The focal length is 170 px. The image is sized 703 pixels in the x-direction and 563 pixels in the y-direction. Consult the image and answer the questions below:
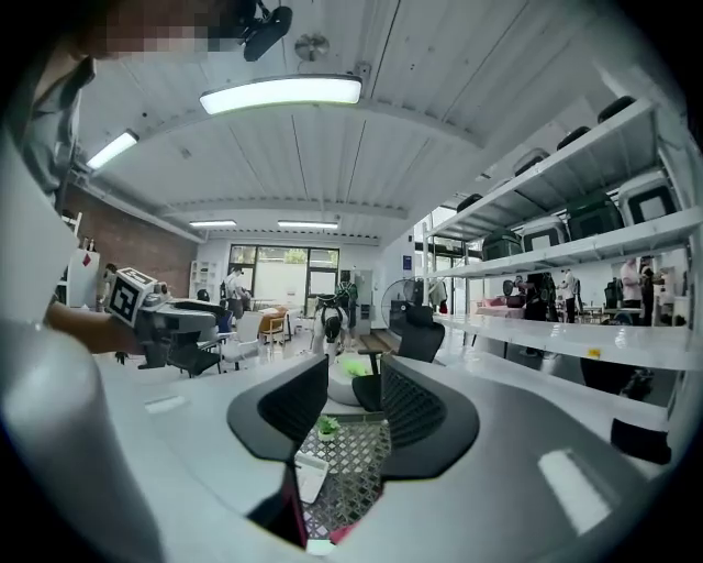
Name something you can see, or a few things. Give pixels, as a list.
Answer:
- cloth (293, 519)
- calculator (310, 475)

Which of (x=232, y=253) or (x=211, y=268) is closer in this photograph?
(x=211, y=268)

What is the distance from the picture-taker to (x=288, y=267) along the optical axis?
4743 mm

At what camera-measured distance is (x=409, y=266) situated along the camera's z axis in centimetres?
506.1

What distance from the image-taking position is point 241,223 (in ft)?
12.719

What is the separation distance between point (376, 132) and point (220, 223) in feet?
11.164

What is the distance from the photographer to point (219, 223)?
9.442 ft

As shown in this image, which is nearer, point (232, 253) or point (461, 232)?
point (461, 232)

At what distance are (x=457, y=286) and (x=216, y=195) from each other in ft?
24.689

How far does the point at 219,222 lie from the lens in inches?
112.34

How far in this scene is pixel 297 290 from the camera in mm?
4708

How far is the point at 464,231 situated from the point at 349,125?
5.159 feet

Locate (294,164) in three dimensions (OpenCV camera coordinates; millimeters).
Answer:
(-761, -1489, 1928)

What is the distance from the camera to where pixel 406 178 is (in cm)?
215.3

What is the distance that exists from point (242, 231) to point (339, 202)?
3.451 meters

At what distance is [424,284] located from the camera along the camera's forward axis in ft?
5.198

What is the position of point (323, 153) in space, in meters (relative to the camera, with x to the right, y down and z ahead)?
(-0.341, -1.492, 1.753)
